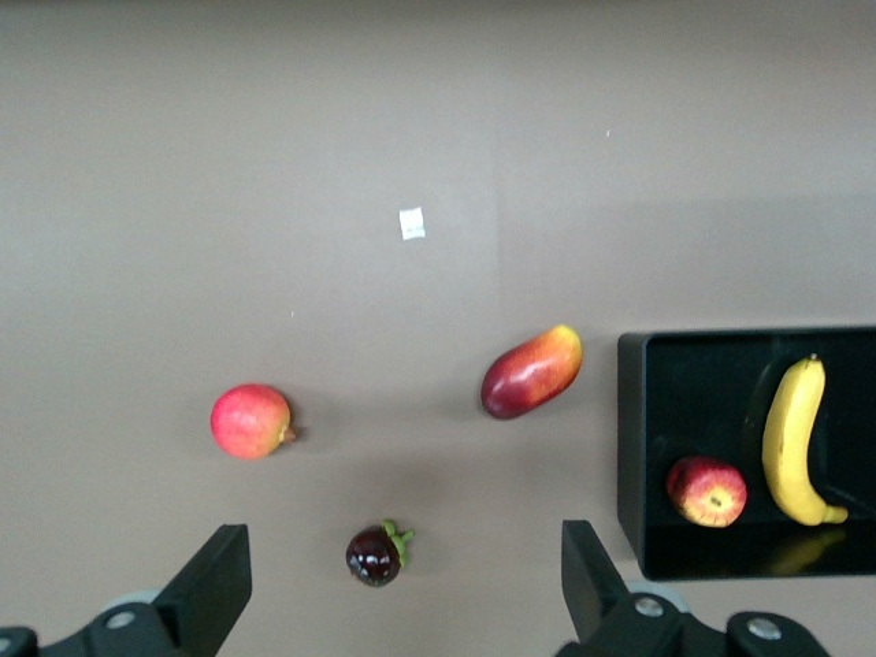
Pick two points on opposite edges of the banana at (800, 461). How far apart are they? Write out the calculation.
Physical size ~ 16.8 cm
Endpoints: (786, 371), (811, 524)
Size in pixels = sqrt((811 - 786)**2 + (524 - 371)**2) = 155 px
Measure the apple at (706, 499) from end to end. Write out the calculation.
Physical size ~ 7.0 cm
Endpoints: (706, 456), (706, 526)
Size in pixels = 526 - 456 = 70 px
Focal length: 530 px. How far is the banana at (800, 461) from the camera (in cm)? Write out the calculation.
Depth = focal length * physical size / size in pixels = 530 * 16.8 / 155 = 57.4 cm
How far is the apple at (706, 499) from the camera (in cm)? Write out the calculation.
Depth = focal length * physical size / size in pixels = 530 * 7.0 / 70 = 53.0 cm
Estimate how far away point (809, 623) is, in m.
0.62
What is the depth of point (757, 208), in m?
0.56
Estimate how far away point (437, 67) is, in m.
0.55
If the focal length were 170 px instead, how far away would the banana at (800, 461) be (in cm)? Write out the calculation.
Depth = focal length * physical size / size in pixels = 170 * 16.8 / 155 = 18.4 cm
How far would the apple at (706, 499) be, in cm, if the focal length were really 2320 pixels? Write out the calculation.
Depth = focal length * physical size / size in pixels = 2320 * 7.0 / 70 = 232.0 cm
